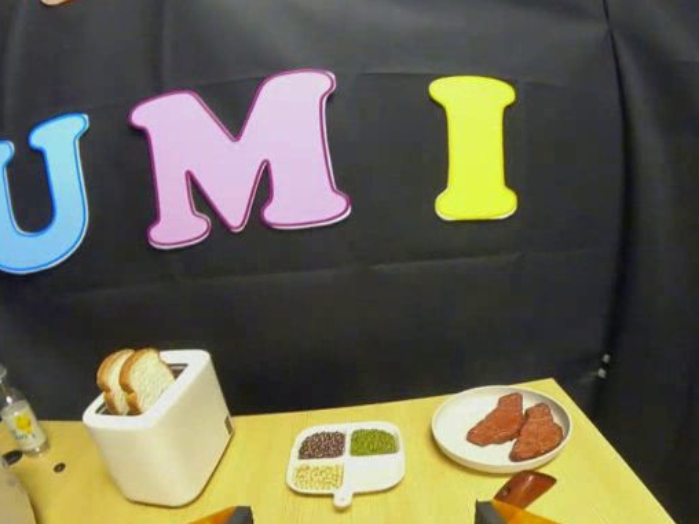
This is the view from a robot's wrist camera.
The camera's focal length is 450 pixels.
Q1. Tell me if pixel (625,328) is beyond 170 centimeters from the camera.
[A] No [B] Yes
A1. A

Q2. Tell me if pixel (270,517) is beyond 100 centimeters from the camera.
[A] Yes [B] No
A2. B

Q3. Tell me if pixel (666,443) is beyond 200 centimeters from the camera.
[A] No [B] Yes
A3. A

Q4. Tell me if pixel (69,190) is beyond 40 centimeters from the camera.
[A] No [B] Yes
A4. B

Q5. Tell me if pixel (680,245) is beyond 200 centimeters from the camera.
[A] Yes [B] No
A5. B

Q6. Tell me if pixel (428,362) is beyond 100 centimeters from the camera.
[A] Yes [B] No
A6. B

